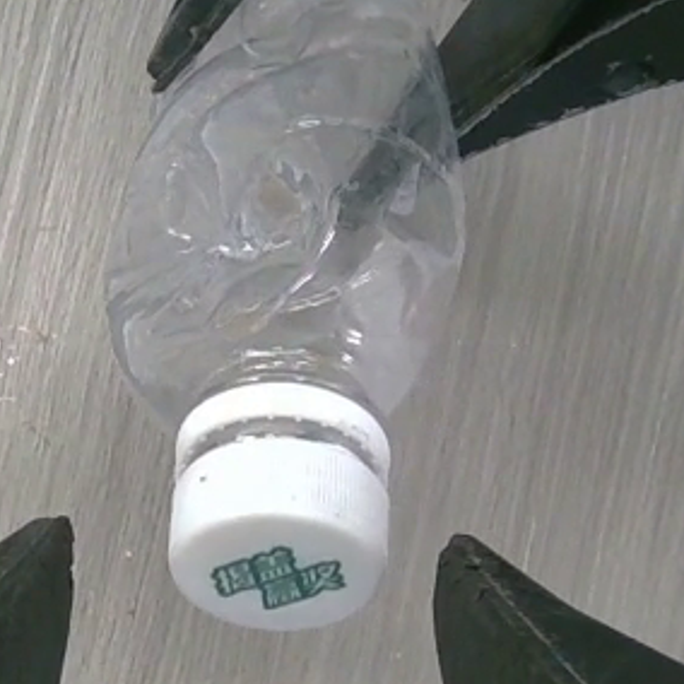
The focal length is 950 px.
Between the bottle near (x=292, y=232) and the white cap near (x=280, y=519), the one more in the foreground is the white cap.
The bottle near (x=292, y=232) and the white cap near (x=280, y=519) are 53 mm apart.
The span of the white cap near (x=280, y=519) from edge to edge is 28 mm.
